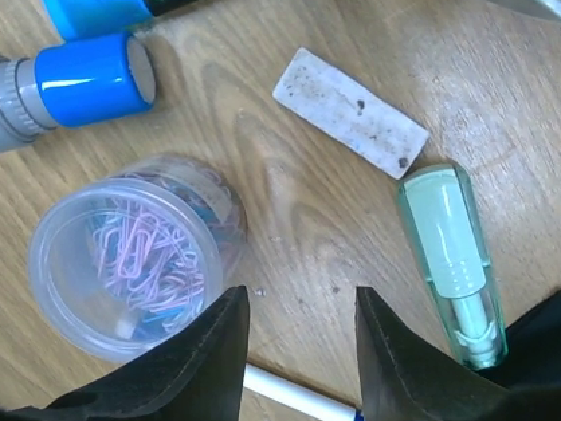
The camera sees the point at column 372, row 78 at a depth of 19 cm.
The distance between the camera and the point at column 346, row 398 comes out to 23 cm.
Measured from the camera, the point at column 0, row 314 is 24 cm away.
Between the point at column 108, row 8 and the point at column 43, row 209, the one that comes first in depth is the point at column 108, row 8.
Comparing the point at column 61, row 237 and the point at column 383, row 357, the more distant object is the point at column 61, row 237.
